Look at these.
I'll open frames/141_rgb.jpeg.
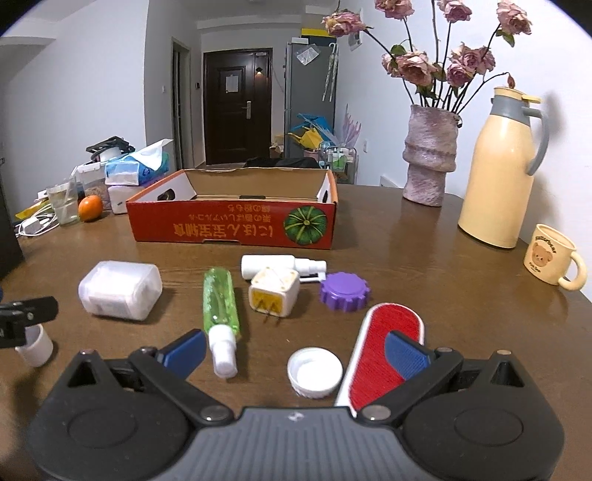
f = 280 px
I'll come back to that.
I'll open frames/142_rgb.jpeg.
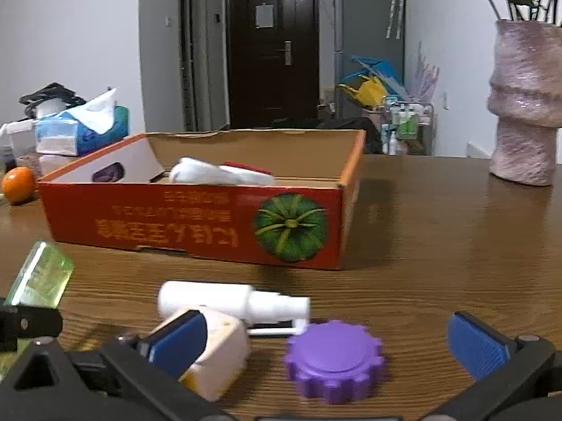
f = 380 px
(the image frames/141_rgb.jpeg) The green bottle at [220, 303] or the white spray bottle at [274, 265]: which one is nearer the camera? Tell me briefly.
That's the green bottle.
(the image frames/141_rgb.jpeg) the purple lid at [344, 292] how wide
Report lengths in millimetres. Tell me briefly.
The purple lid at [344, 292]: about 53 millimeters.
